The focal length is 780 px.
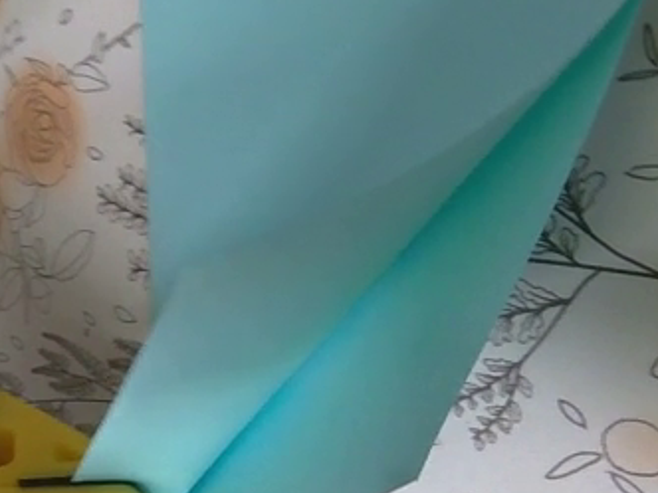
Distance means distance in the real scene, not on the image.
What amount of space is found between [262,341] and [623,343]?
0.054 meters

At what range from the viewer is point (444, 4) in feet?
0.377

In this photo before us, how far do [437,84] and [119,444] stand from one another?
81 mm

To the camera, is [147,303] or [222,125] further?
[147,303]

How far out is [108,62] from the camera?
15.9 centimetres

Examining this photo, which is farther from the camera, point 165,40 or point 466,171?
point 165,40

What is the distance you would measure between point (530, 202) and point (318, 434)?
0.051m

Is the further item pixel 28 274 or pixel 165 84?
pixel 28 274

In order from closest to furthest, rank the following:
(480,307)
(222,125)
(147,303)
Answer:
(480,307) → (222,125) → (147,303)

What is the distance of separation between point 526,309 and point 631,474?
0.028 meters

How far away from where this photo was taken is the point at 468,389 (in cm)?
12.9

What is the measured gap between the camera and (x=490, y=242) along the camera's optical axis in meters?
0.115

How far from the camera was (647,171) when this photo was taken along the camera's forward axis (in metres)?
0.108

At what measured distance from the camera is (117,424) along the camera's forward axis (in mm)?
133

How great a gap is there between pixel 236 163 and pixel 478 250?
4.7 cm

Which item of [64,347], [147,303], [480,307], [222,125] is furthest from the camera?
[64,347]

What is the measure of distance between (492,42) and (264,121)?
0.041m

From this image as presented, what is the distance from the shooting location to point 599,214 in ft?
0.369

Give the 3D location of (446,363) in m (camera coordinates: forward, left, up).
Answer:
(0.119, -0.017, -0.018)

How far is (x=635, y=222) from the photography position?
11.0 cm

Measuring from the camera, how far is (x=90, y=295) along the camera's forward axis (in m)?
0.178

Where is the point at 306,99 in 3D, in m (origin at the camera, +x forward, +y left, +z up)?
(0.129, 0.004, 0.024)

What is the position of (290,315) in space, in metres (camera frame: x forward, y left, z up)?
(0.127, 0.006, -0.011)
